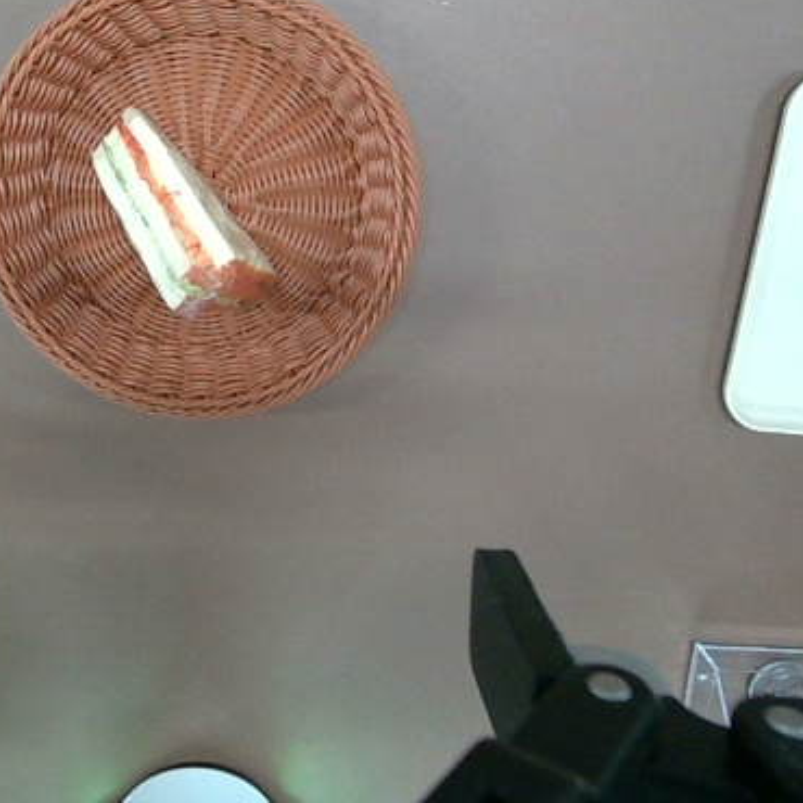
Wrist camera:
Seen from the wrist camera, the sandwich is offset from the fingertips by 6 cm left.
Right now, the round reddish-brown wicker basket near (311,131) is 45 cm from the gripper tips.
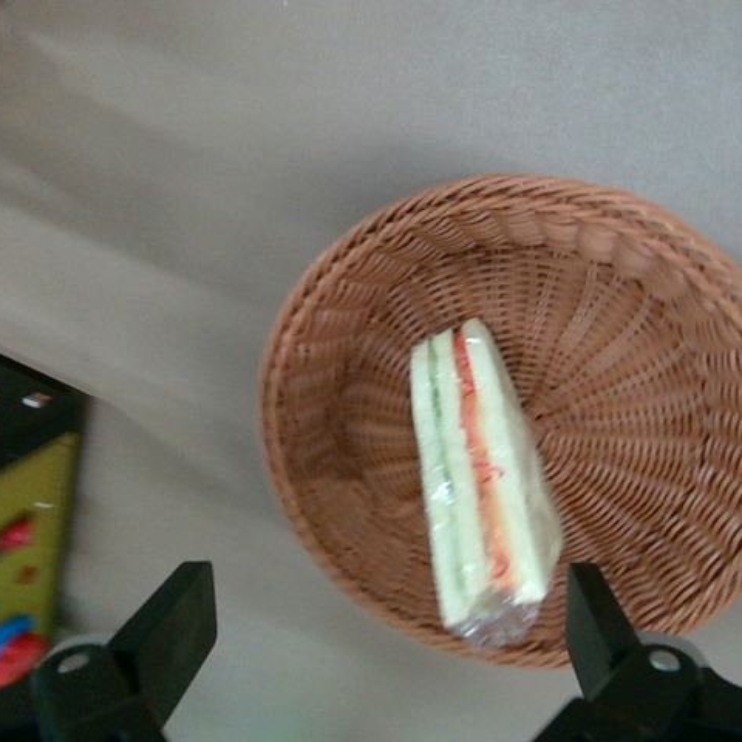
Seen from the wrist camera, the sandwich is offset from the fingertips by 3 cm right.
Right now, the basket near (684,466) is 24 cm from the gripper tips.
